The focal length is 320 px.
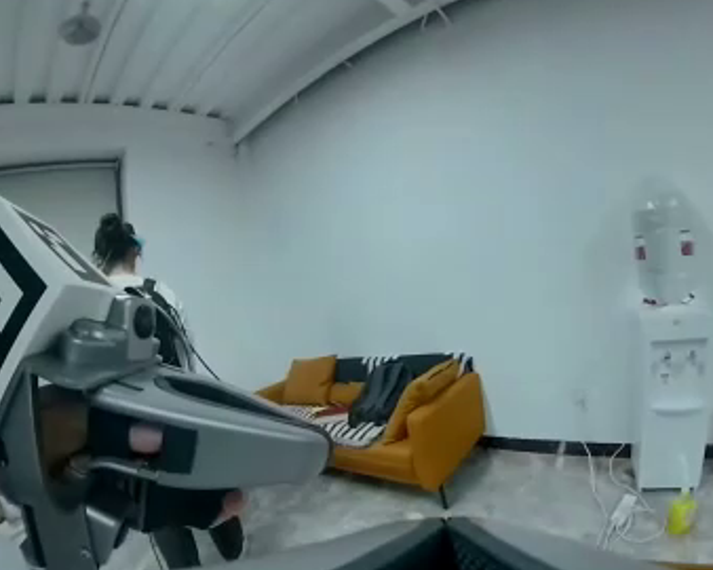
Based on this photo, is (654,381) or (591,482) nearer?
(654,381)

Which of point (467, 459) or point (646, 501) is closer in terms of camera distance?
point (646, 501)

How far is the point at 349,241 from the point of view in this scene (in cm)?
224.4

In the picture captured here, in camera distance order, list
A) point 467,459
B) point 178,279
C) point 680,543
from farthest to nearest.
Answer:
point 178,279 → point 467,459 → point 680,543

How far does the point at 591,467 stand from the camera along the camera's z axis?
1122 mm

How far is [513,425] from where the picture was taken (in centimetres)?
154.2

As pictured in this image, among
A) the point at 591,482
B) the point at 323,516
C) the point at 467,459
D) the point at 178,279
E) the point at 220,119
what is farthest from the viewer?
the point at 220,119

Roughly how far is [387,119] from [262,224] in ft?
4.676

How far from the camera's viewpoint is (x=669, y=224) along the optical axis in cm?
86.6

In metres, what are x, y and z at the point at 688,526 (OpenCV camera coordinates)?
(1.204, 0.853, 0.521)

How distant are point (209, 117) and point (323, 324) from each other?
2.190 m

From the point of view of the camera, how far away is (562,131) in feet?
4.318

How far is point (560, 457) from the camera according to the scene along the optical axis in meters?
1.320

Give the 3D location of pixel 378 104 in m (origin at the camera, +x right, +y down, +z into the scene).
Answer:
(0.095, -1.167, 2.033)

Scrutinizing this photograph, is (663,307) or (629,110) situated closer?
(663,307)

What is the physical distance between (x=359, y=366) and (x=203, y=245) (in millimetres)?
1722

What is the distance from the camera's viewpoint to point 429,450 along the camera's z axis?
122.9 centimetres

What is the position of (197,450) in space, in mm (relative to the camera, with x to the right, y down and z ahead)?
(-65, 59, 112)

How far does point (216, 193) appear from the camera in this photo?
2.935 metres

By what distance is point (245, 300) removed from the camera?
10.206 feet

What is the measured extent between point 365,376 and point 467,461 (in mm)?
890

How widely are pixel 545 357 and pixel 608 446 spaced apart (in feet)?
2.015

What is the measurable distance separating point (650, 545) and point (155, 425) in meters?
1.464
